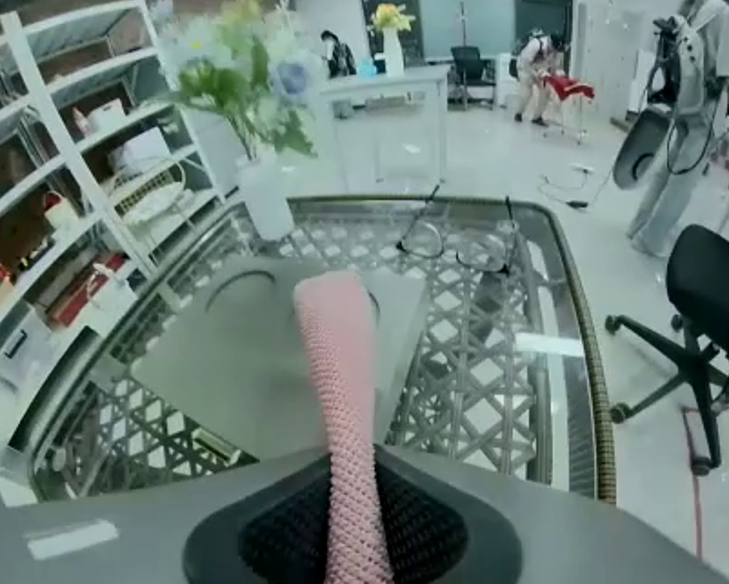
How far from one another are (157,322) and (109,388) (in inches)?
4.72

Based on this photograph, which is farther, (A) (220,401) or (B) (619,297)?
(B) (619,297)

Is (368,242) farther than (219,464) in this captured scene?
Yes

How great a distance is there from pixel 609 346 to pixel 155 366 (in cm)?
131.9

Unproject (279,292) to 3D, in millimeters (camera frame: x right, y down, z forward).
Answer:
(-84, 0, 264)

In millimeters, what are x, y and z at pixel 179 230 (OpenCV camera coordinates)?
(-1653, -569, 2166)

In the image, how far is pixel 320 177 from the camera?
7.949 ft

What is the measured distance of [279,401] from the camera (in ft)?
0.613

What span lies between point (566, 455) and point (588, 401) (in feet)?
0.184

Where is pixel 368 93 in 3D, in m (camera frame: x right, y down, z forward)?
(0.017, -0.884, 1.085)

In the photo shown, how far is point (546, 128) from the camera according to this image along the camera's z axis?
9.127 feet

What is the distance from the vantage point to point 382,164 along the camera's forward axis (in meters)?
2.377

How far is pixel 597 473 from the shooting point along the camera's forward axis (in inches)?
5.81

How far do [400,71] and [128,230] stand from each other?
6.686 feet

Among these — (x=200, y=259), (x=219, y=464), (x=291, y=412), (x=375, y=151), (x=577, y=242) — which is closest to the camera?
(x=291, y=412)

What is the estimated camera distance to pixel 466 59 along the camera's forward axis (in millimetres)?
3270

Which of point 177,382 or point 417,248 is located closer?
point 177,382

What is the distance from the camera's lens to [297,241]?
1.446ft

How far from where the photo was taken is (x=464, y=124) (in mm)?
3072

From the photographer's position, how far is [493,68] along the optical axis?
135.77 inches

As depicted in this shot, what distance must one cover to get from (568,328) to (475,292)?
4.25 inches

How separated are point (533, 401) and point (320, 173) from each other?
2634mm

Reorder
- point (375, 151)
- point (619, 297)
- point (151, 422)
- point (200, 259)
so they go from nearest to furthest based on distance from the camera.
point (151, 422) → point (200, 259) → point (619, 297) → point (375, 151)
